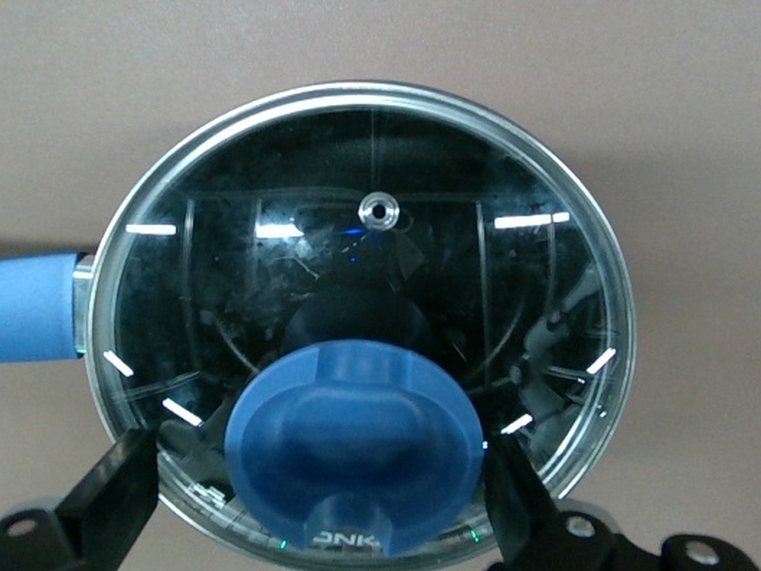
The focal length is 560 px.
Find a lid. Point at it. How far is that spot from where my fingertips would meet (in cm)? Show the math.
Where the fingertips would meet: pixel (323, 442), depth ≈ 16.4 cm
Lid: pixel (391, 214), depth ≈ 16.4 cm
Forward = object depth - fingertip depth = 16.4 - 16.4 = 0.0 cm
Right of the fingertips ≈ 2.0 cm
Down from the fingertips ≈ -6.7 cm
Distance = √(forward² + right² + down²) = √(0.0² + 2.0² + (-6.7)²) = 7.0 cm
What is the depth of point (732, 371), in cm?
27.4
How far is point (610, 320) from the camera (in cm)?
17.4
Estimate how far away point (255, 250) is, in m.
0.167
